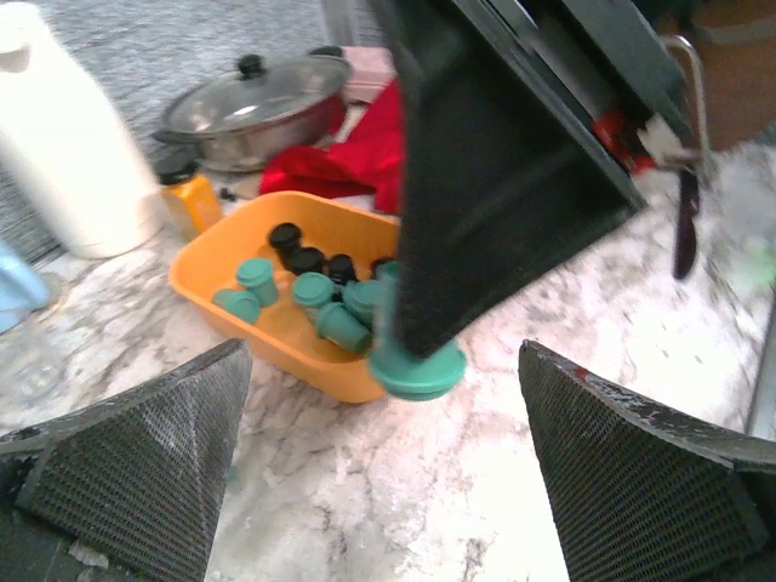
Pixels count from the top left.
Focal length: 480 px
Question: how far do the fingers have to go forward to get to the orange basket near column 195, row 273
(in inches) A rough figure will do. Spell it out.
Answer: nine inches

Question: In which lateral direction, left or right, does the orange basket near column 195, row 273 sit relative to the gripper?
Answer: left

